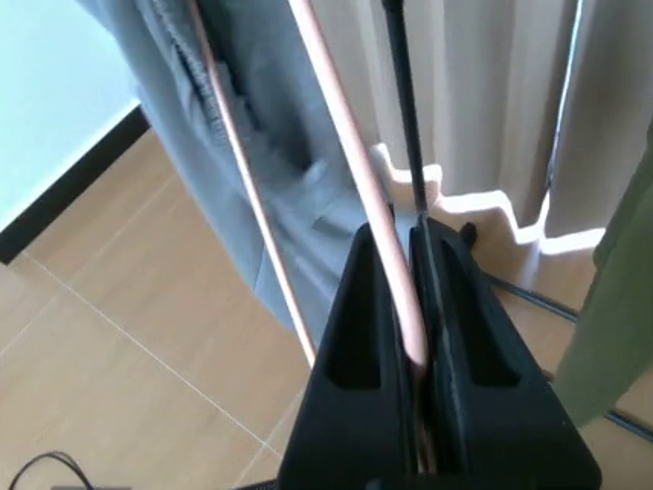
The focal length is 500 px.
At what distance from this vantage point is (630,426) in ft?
2.86

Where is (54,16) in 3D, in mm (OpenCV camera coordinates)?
(-834, -703, 1598)

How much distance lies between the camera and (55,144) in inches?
68.74

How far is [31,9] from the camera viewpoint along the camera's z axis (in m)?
1.55

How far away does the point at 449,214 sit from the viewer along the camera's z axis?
3.885ft

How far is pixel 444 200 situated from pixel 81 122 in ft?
4.35

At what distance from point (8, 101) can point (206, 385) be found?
110.1 cm

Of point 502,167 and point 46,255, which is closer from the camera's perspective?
point 502,167

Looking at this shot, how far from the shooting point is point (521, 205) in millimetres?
1065

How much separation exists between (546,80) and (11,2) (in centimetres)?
151.9

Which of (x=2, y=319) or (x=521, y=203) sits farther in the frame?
(x=2, y=319)

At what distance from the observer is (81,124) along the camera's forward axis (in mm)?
1790

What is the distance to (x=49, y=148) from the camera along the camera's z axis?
173.3 cm

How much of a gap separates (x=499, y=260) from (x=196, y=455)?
0.80 metres

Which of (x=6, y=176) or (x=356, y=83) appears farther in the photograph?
(x=6, y=176)

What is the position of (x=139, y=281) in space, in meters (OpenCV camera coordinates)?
(-0.507, 0.101, 1.394)

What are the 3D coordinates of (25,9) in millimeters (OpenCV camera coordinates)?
(-885, -693, 1539)

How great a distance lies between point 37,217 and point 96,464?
842 millimetres

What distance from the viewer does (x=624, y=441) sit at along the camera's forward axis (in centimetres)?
86.9

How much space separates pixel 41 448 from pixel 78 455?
112 mm

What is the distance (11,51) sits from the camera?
1.56 m
